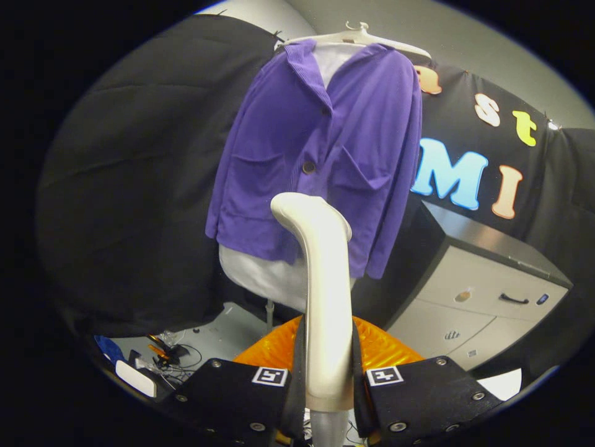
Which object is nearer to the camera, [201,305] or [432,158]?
[432,158]

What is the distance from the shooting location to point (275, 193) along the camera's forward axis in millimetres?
361

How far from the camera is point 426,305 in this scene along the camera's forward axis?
311 mm

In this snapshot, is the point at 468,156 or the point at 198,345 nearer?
the point at 468,156

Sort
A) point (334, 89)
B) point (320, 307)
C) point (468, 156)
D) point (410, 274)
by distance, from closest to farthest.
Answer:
point (320, 307) → point (334, 89) → point (410, 274) → point (468, 156)

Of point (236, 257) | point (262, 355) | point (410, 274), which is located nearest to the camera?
point (262, 355)

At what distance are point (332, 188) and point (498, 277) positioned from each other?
0.380 metres

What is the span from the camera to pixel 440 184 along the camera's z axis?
709mm

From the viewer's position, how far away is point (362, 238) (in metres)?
0.343

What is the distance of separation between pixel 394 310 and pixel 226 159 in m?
0.504

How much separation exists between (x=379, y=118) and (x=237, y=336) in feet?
4.462

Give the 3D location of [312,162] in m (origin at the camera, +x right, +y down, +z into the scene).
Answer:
(0.021, -0.113, 0.318)

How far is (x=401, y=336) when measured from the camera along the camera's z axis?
0.366 m

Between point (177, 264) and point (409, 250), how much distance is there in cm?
98.0

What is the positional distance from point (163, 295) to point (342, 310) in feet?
3.551

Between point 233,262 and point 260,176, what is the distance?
0.221m

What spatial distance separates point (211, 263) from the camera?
1.018 metres

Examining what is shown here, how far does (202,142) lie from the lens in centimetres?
76.9

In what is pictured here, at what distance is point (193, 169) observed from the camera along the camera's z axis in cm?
79.3

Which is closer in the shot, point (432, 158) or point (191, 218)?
point (432, 158)

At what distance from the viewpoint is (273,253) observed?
38.5 centimetres

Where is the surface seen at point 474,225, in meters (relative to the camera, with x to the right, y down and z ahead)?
(0.450, -0.001, 0.377)

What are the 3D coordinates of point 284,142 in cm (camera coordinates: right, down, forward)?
(-2.7, -16.5, 33.6)
